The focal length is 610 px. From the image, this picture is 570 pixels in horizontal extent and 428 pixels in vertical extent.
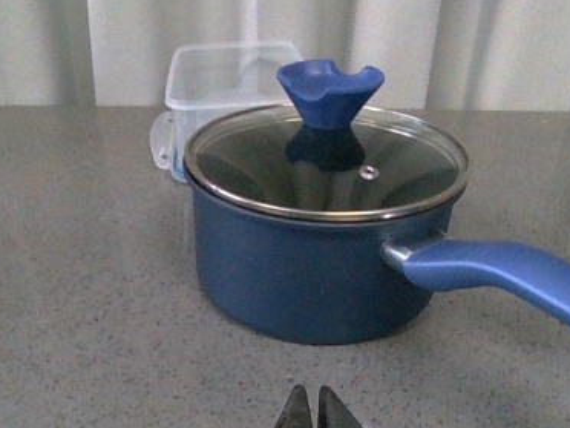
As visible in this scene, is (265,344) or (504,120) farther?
(504,120)

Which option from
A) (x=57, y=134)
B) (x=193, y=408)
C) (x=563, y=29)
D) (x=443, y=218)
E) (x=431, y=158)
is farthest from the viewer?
(x=563, y=29)

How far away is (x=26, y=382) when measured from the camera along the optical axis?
0.319 meters

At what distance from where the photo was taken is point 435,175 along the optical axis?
13.87 inches

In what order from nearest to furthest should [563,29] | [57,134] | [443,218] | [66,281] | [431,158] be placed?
[443,218] < [431,158] < [66,281] < [57,134] < [563,29]

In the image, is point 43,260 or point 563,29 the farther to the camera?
point 563,29

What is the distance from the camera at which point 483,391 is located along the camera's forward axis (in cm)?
33.1

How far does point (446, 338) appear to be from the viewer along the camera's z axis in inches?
14.55

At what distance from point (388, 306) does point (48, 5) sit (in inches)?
22.19

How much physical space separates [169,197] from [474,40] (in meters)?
0.435

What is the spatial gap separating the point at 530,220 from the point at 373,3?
320mm

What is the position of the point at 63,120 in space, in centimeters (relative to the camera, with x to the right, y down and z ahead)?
(-25.3, -10.6, 69.1)

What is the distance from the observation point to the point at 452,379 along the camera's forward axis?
1.109 ft

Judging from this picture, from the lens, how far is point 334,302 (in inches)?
13.34

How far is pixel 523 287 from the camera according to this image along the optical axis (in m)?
0.256

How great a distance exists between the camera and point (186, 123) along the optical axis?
1.710ft

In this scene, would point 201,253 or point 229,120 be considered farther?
point 229,120

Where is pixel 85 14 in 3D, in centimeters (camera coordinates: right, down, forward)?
(-23.0, -22.9, 70.7)

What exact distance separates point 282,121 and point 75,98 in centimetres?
43.8

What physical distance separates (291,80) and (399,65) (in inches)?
15.94

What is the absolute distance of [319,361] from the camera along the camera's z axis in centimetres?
34.6

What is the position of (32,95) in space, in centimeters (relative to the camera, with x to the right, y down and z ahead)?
(-30.6, -14.3, 73.4)
